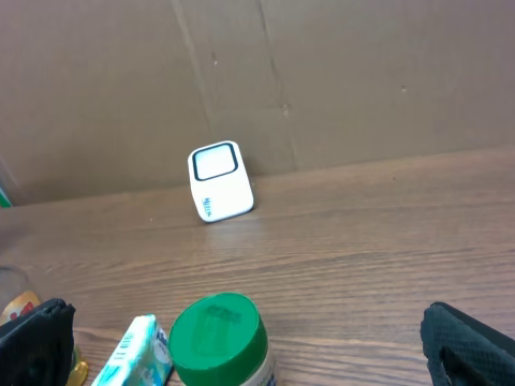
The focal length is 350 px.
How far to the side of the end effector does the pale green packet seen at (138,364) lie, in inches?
To line the gripper up with the pale green packet seen at (138,364), it needs to move 3.7 in to the left.
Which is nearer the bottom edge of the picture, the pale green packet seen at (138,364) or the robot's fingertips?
The pale green packet seen at (138,364) is nearer the bottom of the picture than the robot's fingertips.
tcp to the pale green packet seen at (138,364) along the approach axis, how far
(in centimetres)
The forward offset of the pale green packet seen at (138,364) from the gripper's fingertips along the gripper's pointing direction is 12.1 cm.
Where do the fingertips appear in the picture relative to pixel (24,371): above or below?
The fingertips appear above pixel (24,371) in the picture.
